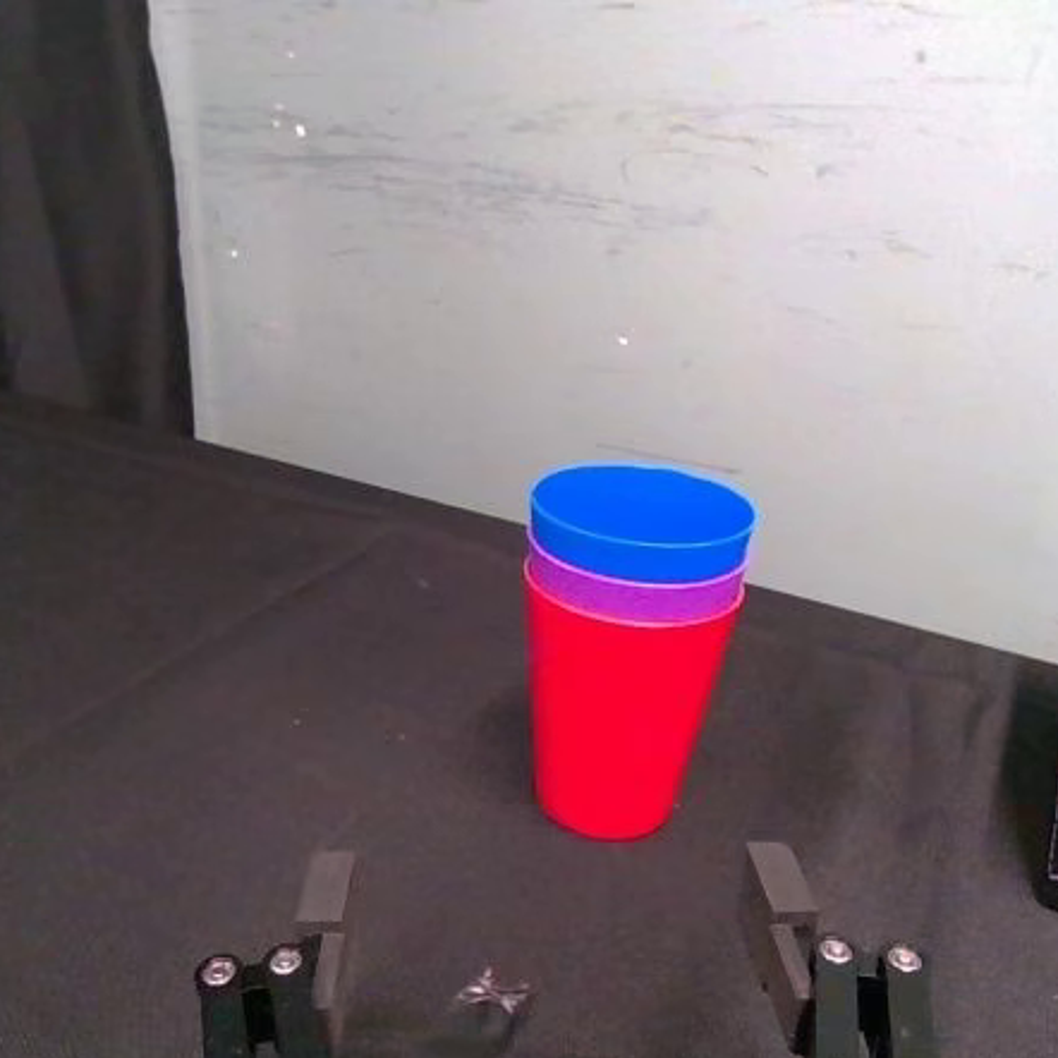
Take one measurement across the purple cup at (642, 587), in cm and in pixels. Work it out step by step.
Real size ≈ 5.7 cm
Opposite edges: (527, 570), (733, 601)
Apparent size = √((733 − 527)² + (601 − 570)²) = 208 px
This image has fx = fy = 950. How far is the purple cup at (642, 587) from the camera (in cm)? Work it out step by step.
Depth = focal length × real size / apparent size = 950 × 5.7 / 208 = 26.0 cm
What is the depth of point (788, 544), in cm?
74.5
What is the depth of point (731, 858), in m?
0.29
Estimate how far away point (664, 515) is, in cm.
28.8
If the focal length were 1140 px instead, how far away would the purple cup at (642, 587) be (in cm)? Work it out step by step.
Depth = focal length × real size / apparent size = 1140 × 5.7 / 208 = 31.2 cm
